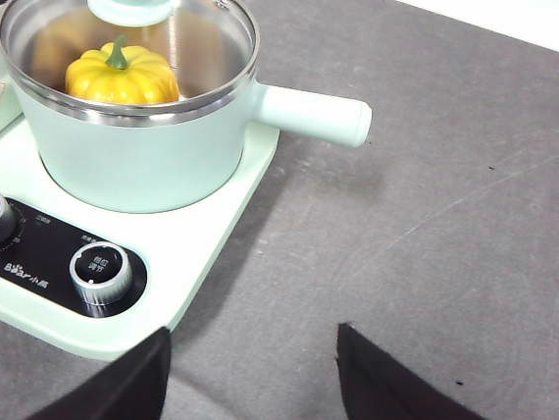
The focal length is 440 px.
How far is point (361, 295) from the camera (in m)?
0.356
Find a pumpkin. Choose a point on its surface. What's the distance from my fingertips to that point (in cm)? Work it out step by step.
Where the fingertips would meet: at (256, 340), depth ≈ 12.3 cm
Pumpkin: at (123, 77), depth ≈ 31.0 cm
Ahead = object depth - fingertip depth = 31.0 - 12.3 = 18.7 cm
Right of the fingertips ≈ -9.2 cm
Down from the fingertips ≈ -13.9 cm
Distance = sqrt(ahead^2 + right^2 + down^2) = sqrt(18.7^2 + (-9.2)^2 + (-13.9)^2) = 25.1 cm
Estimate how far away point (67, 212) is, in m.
0.301
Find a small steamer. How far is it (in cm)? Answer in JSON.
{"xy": [146, 157], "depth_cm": 26.6}
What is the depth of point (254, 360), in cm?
31.5
